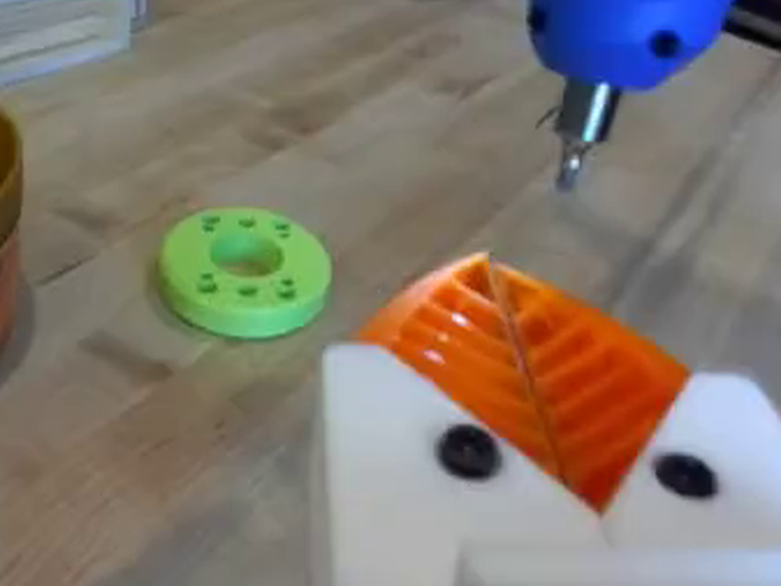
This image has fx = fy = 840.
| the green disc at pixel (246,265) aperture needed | 3.4 in |
